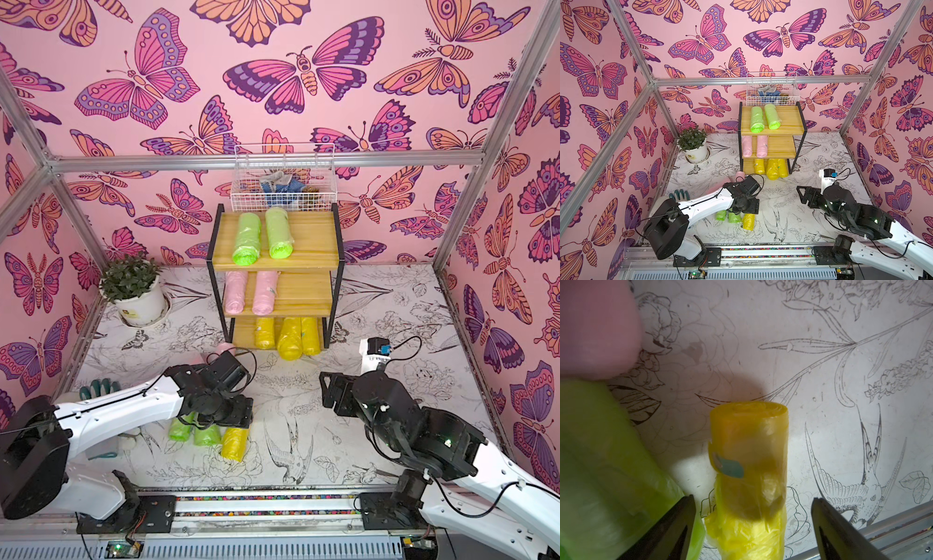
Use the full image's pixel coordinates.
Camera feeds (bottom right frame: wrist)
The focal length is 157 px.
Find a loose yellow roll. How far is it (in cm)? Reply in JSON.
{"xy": [748, 449], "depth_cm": 8.6}
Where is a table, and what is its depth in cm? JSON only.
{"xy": [853, 376], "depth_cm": 13.9}
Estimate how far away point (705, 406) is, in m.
0.12
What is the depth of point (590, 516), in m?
0.07
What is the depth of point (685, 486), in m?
0.13
